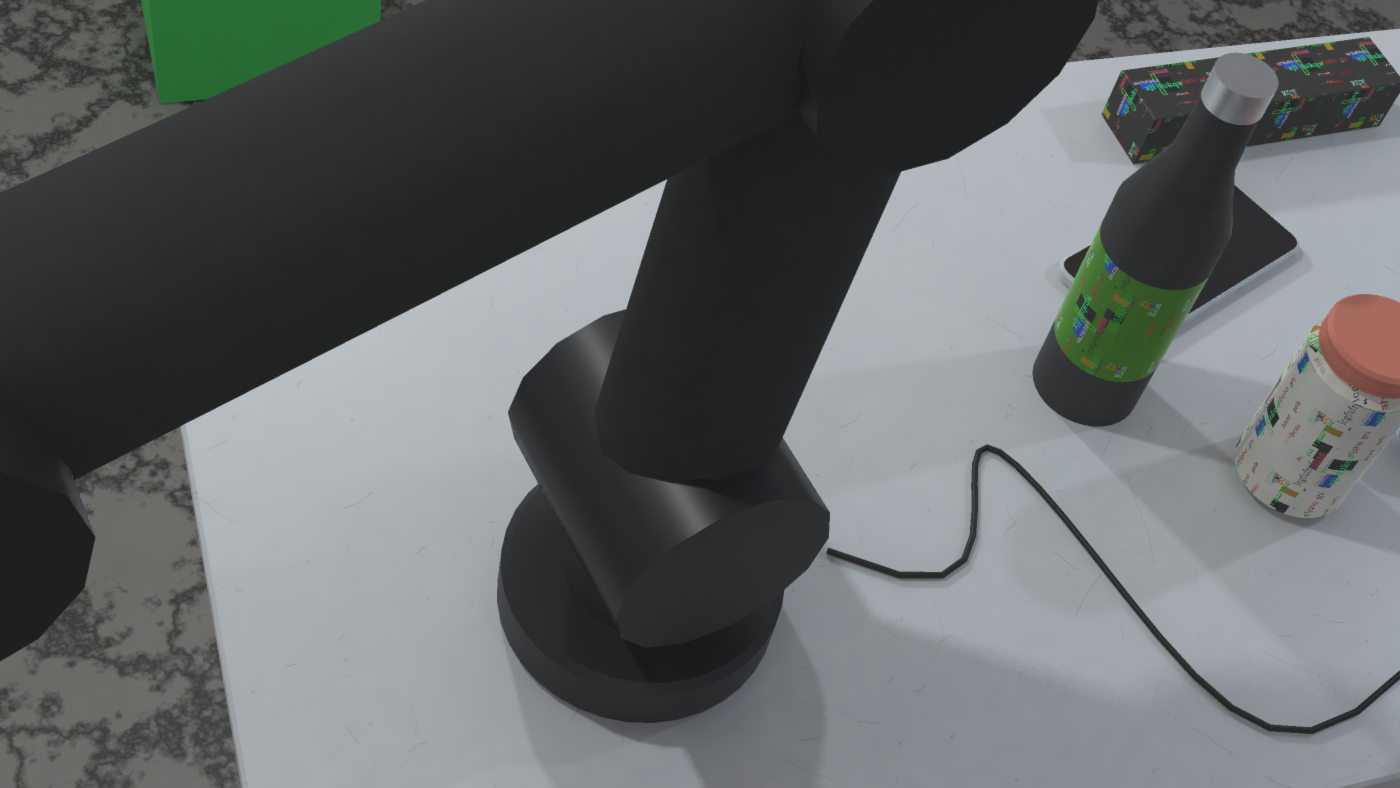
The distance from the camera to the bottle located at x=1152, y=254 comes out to 34.9 inches.
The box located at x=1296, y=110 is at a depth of 44.8 inches.
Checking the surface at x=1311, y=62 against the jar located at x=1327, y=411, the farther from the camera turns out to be the surface at x=1311, y=62.
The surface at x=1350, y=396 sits 35.2 inches from the camera.
